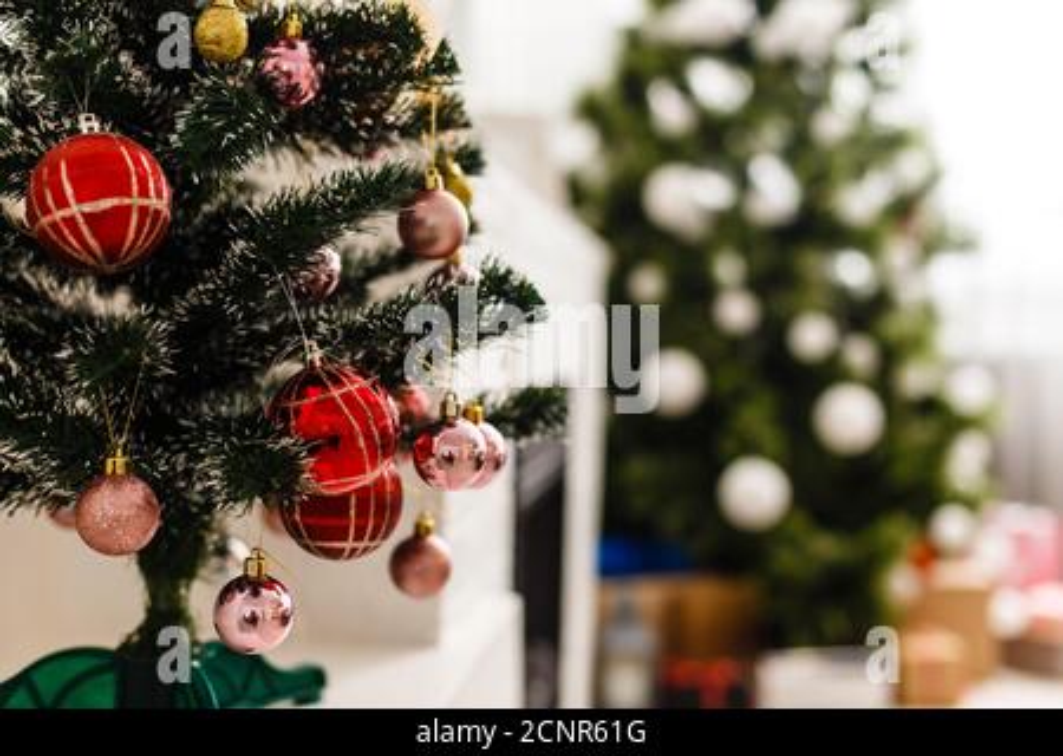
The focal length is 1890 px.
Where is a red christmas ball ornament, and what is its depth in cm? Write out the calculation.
Location: (98, 201)
Opposite edges: (48, 152), (152, 251)
Size in pixels = √((152 - 48)² + (251 - 152)²) = 144 px
Physical size ≈ 5.7 cm
Distance = focal length × physical size / size in pixels = 1890 × 5.7 / 144 = 74.8 cm
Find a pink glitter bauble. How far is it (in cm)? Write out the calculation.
Location: (116, 516)
Opposite edges: (76, 525), (159, 506)
Size in pixels = √((159 - 76)² + (525 - 506)²) = 85 px
Physical size ≈ 3.3 cm
Distance = focal length × physical size / size in pixels = 1890 × 3.3 / 85 = 73.4 cm
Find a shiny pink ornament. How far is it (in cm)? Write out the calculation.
Location: (253, 610)
Opposite edges: (249, 653), (258, 551)
Size in pixels = √((258 - 249)² + (653 - 551)²) = 102 px
Physical size ≈ 4.2 cm
Distance = focal length × physical size / size in pixels = 1890 × 4.2 / 102 = 77.8 cm
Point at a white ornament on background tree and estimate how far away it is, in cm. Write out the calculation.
Location: (686, 199)
Opposite edges: (643, 201), (735, 197)
Size in pixels = √((735 - 643)² + (201 - 197)²) = 92 px
Physical size ≈ 11.2 cm
Distance = focal length × physical size / size in pixels = 1890 × 11.2 / 92 = 230.1 cm
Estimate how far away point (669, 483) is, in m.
2.330
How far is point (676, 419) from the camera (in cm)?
234.8
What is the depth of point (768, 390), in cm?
232.6
